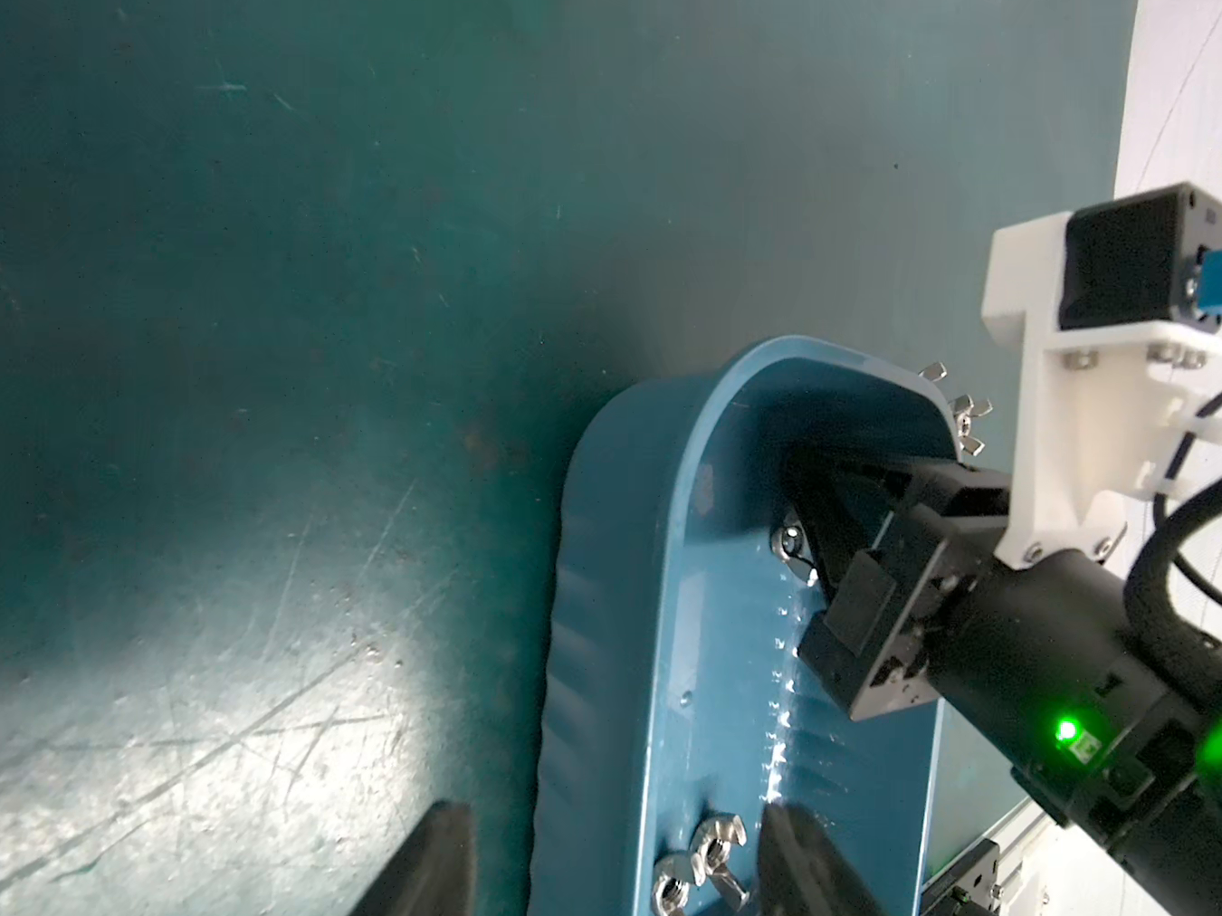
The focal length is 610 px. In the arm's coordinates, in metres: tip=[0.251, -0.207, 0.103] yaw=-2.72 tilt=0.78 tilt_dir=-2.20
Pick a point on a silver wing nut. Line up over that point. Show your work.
Silver wing nut: at (792, 543)
Spot straight below the gripper: (402, 668)
Gap right in the picture ≈ 0.165 m
Gap up in the picture ≈ 0.014 m
Picture right, in the arm's axes = (cos(yaw), sin(yaw)) = (cos(-2.72), sin(-2.72)) = (-0.912, -0.409)
Picture up, in the arm's axes = (-sin(yaw), cos(yaw)) = (0.409, -0.912)
Move = gap right * picture right + gap up * picture up = 0.165 * (-0.912, -0.409) + 0.014 * (0.409, -0.912) = (-0.145, -0.080) m
Target = tip + move = (0.251, -0.207) + (-0.145, -0.080) = (0.106, -0.287) m
Length of the move = sqrt((-0.145)^2 + (-0.080)^2) = 0.166 m
Already lined up (within 0.02 m)? 0.166 >= 0.02, so no
